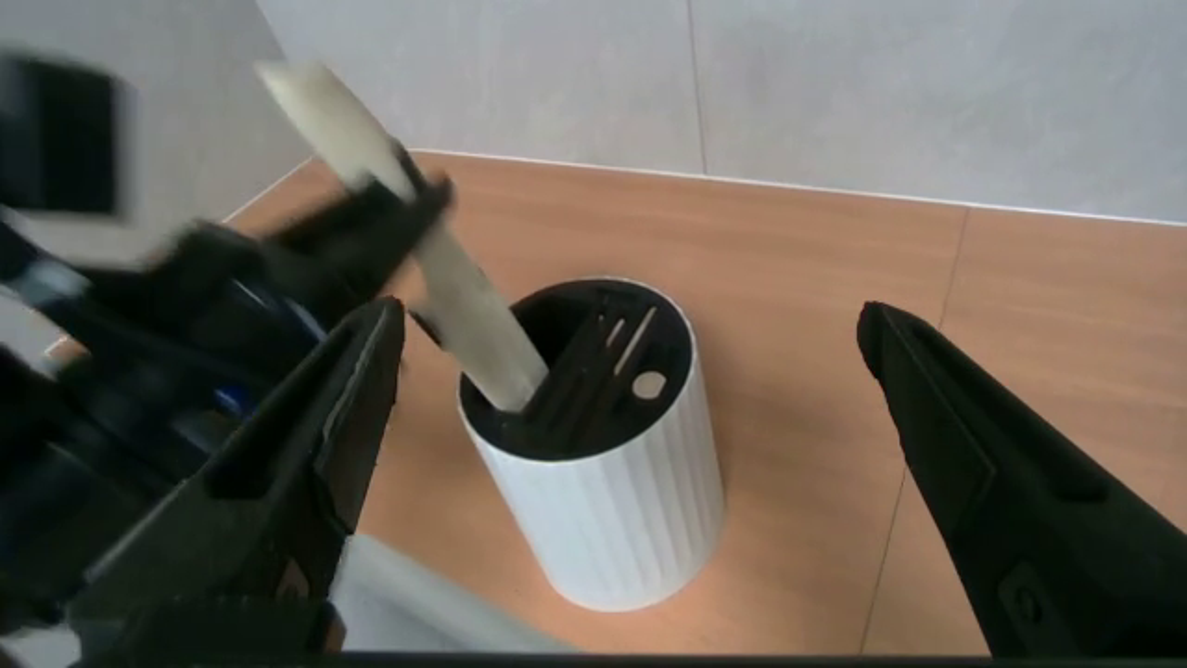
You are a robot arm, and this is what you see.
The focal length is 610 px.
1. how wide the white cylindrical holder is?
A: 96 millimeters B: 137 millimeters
B: 137 millimeters
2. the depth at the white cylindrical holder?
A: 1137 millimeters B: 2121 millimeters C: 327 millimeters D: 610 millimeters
C: 327 millimeters
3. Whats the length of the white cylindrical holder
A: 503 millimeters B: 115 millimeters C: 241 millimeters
C: 241 millimeters
